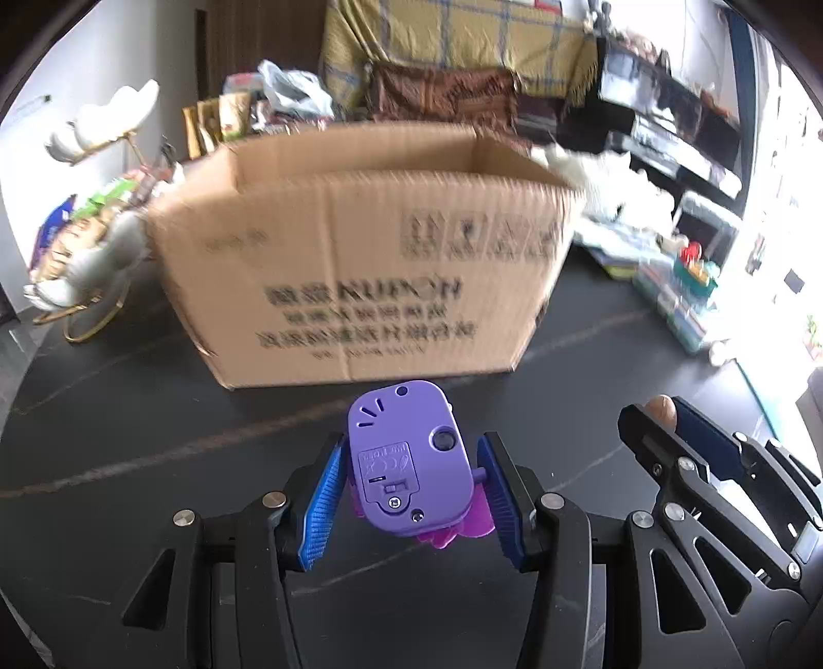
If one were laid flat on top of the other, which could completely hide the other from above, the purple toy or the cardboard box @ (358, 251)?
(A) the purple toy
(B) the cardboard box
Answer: B
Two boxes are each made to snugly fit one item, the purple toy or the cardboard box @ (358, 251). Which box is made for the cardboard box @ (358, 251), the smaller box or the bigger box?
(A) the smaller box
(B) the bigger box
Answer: B
